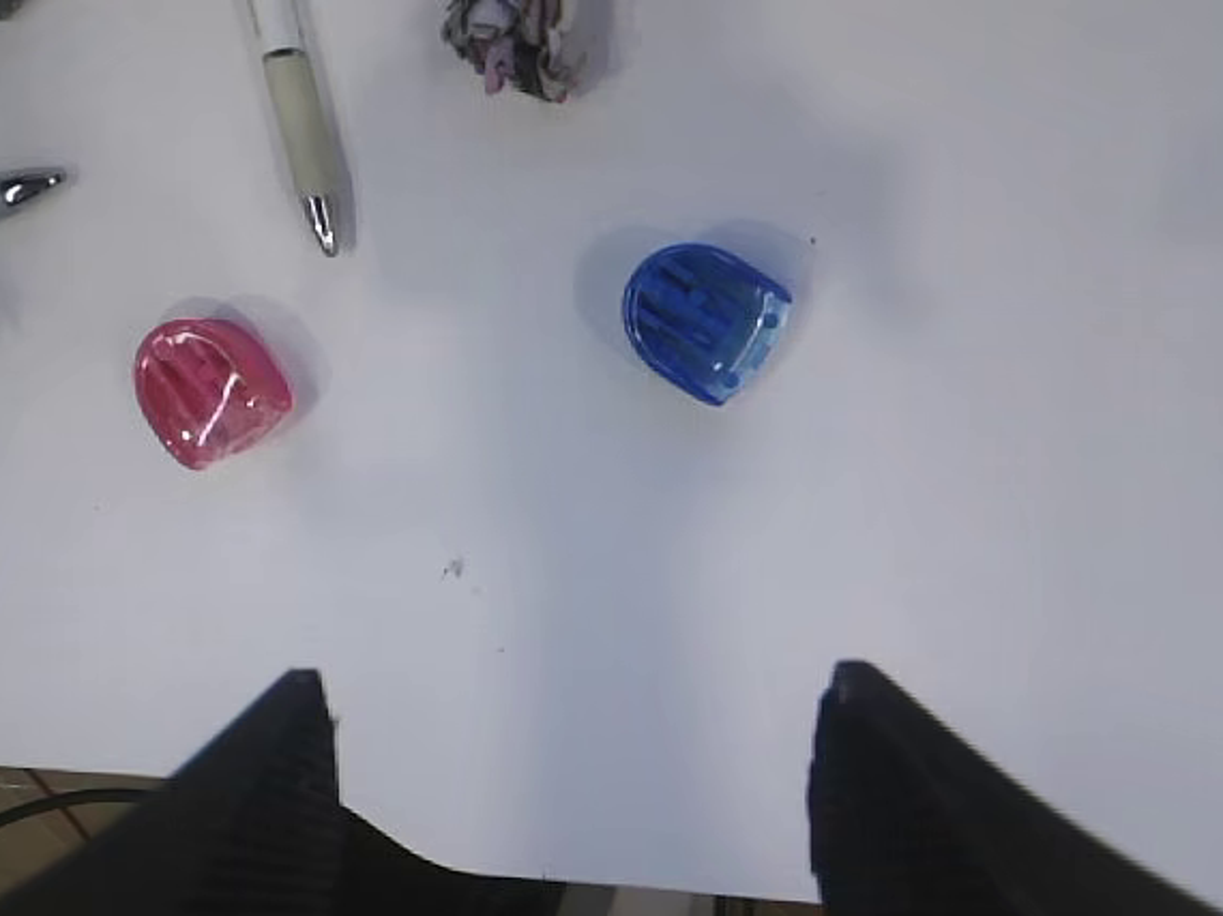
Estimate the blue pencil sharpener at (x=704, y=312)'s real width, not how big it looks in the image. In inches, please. 1.6
